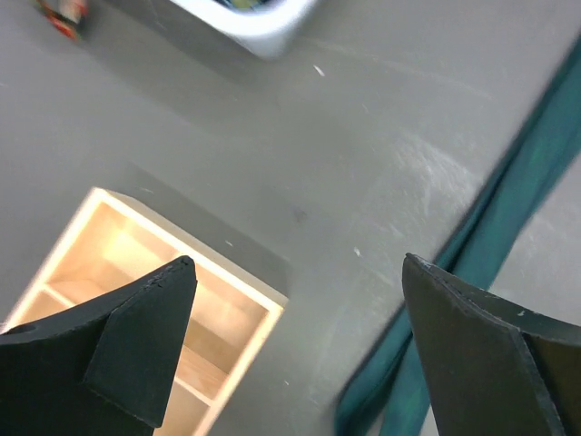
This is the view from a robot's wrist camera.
After a horizontal flip (left swapped with right), which half of the image would the part of the teal fabric @ (388, 385) be in, right or left? -> left
If this photo were rotated 180 degrees, which side would the teal fabric @ (388, 385) be on, left or right? -> left
